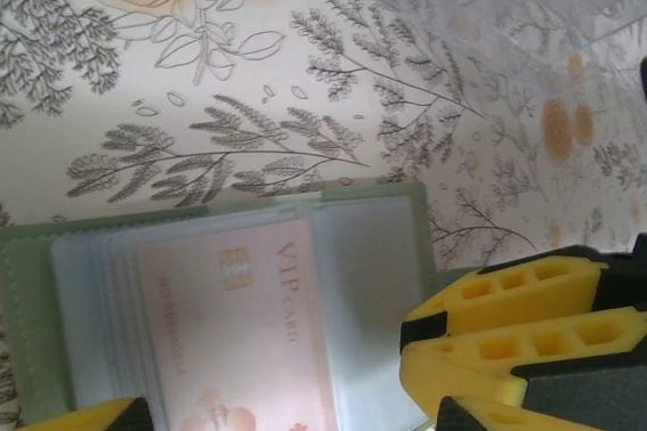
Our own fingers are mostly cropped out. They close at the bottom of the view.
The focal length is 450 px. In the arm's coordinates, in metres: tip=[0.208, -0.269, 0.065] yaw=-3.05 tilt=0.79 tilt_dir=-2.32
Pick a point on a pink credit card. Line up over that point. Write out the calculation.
Pink credit card: pixel (242, 346)
Going straight down, the gripper lands at: (207, 381)
Gap right in the picture ≈ 0.011 m
Gap up in the picture ≈ 0.009 m
Picture right, in the arm's axes = (cos(yaw), sin(yaw)) = (cos(-3.05), sin(-3.05)) = (-0.996, -0.091)
Picture up, in the arm's axes = (-sin(yaw), cos(yaw)) = (0.091, -0.996)
Move = gap right × picture right + gap up × picture up = 0.011 × (-0.996, -0.091) + 0.009 × (0.091, -0.996) = (-0.010, -0.010) m
Target = tip + move = (0.208, -0.269) + (-0.010, -0.010) = (0.198, -0.279) m
Length of the move = √((-0.010)² + (-0.010)²) = 0.014 m
Lined up before the move (within 0.02 m)? 0.014 < 0.02, so yes
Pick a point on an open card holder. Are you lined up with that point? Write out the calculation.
Open card holder: pixel (25, 311)
Going straight down, the gripper lands at: (207, 381)
Gap right in the picture ≈ -0.045 m
Gap up in the picture ≈ 0.022 m
Picture right, in the arm's axes = (cos(yaw), sin(yaw)) = (cos(-3.05), sin(-3.05)) = (-0.996, -0.091)
Picture up, in the arm's axes = (-sin(yaw), cos(yaw)) = (0.091, -0.996)
Move = gap right × picture right + gap up × picture up = -0.045 × (-0.996, -0.091) + 0.022 × (0.091, -0.996) = (0.047, -0.018) m
Target = tip + move = (0.208, -0.269) + (0.047, -0.018) = (0.255, -0.287) m
Length of the move = √(0.047² + (-0.018)²) = 0.050 m
Lined up (within 0.02 m)? 0.050 ≥ 0.02, so no
